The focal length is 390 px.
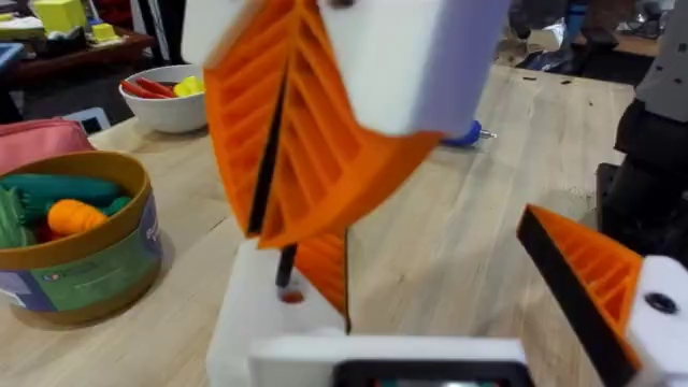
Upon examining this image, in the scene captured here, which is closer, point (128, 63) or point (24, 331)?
point (24, 331)

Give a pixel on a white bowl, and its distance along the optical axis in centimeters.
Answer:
(160, 108), 54.7 centimeters

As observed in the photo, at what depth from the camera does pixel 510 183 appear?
0.509 m

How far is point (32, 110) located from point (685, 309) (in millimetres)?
3498

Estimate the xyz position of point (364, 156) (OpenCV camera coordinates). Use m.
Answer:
(0.006, -0.011, 0.106)

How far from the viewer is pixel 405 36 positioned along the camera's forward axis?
3.40 inches

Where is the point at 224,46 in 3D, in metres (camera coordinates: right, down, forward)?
(-0.040, -0.052, 0.136)

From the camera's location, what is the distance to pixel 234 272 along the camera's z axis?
138 mm

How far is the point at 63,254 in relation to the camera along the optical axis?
27.7cm

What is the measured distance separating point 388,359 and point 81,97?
353.4cm

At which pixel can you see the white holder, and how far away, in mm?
[263, 317], 105 mm

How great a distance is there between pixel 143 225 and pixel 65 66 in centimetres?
124.8

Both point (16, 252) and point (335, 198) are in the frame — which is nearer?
point (335, 198)

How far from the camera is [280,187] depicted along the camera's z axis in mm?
129

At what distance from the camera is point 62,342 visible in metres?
0.318

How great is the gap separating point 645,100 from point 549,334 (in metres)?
0.222

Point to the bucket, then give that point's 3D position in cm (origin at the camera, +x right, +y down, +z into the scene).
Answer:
[92,263], at (-18.7, 5.0, 29.5)

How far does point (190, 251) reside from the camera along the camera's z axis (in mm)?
404

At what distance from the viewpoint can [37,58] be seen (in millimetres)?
1236

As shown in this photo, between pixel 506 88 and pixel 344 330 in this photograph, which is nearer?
pixel 344 330
